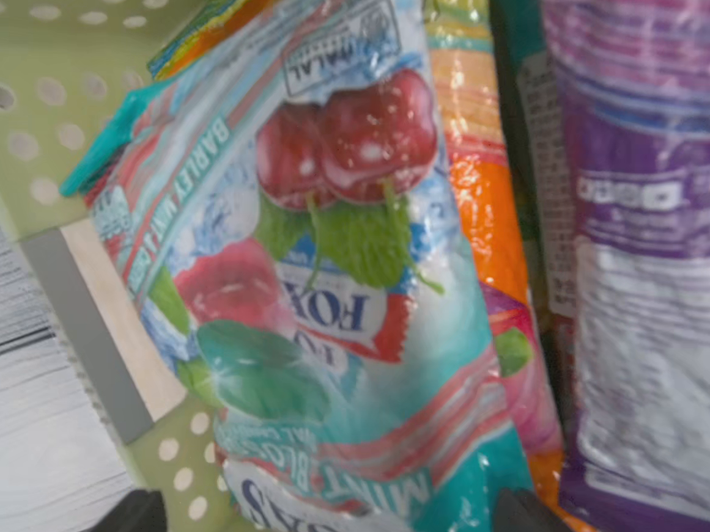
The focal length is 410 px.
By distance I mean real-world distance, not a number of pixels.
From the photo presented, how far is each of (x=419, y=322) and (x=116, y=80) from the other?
0.139 m

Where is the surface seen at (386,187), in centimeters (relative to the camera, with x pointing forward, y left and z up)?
(7.4, -0.5, 1.3)

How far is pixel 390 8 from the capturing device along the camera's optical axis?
0.068m

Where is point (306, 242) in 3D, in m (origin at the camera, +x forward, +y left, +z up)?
(0.086, 0.011, 0.004)

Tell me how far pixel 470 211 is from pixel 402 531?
0.075 metres

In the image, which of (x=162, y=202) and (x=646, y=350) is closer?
(x=646, y=350)

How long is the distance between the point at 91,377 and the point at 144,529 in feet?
0.259

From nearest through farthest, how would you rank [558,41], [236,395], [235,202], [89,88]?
1. [558,41]
2. [235,202]
3. [236,395]
4. [89,88]

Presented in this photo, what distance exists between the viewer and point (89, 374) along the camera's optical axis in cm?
13.7

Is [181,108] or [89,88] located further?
[89,88]

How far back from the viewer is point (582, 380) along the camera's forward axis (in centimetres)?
9.4

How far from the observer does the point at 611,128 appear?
70mm

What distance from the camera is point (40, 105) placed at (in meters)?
0.128

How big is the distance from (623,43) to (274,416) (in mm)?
104

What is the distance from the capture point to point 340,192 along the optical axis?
0.078 m

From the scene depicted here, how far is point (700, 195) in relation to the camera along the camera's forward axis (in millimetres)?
66

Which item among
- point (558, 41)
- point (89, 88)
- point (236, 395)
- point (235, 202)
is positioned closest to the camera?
point (558, 41)

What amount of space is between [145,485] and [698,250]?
6.97 inches

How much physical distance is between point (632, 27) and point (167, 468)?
184 mm

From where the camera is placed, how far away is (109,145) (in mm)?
115

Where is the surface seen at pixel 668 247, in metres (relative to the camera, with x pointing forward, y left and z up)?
(0.069, -0.048, 0.003)

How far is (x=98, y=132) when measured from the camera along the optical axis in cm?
14.0

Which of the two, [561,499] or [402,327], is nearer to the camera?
[402,327]
